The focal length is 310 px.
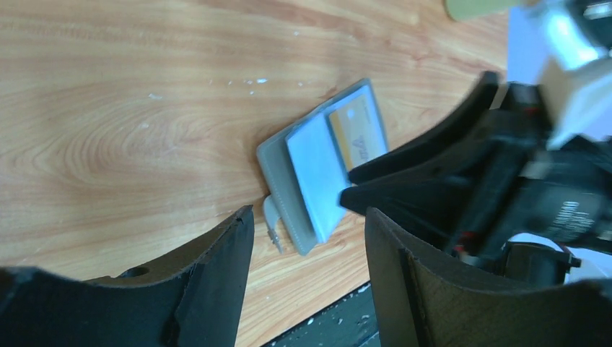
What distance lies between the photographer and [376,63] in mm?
327

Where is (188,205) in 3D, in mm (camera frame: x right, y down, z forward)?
(-81, 19, 205)

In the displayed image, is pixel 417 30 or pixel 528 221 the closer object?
pixel 528 221

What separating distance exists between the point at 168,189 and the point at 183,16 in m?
0.108

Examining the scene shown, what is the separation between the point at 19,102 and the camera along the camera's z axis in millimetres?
146

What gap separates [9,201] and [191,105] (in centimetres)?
10.3

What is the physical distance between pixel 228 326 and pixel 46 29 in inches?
6.52

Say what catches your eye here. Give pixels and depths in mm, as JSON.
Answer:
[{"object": "holder", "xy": [289, 188], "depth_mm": 244}]

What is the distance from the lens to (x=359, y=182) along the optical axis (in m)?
0.238

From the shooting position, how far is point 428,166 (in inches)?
7.07

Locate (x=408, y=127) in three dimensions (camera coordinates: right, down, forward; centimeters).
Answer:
(11.7, -6.0, 37.8)

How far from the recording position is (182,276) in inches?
2.71

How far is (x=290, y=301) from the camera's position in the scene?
0.894 feet

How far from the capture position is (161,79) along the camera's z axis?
0.615 feet

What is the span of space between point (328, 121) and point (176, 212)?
14.1 cm

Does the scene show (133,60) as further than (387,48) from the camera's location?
No

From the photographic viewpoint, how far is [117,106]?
0.173 m

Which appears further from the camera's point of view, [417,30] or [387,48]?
[417,30]
